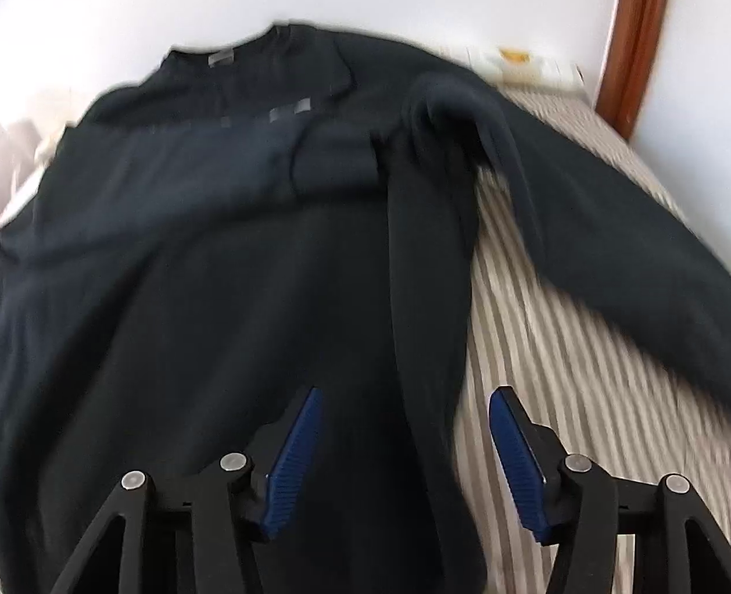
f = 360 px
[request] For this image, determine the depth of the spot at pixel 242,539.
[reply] Approximately 2.4 inches
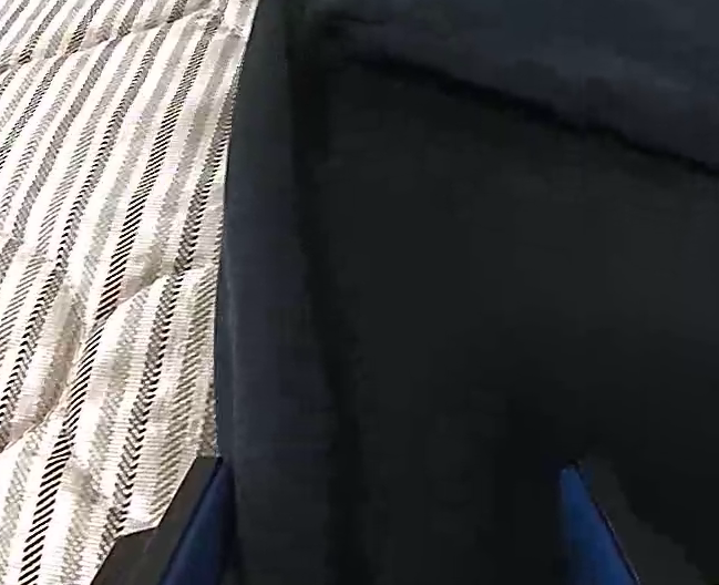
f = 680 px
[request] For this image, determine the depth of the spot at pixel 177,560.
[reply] Approximately 3.5 inches
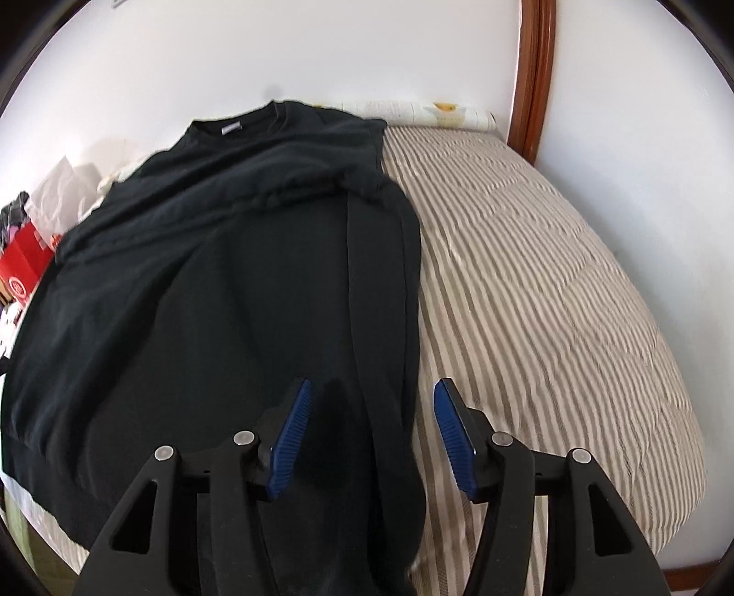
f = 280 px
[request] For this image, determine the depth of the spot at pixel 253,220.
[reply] Approximately 8.9 inches
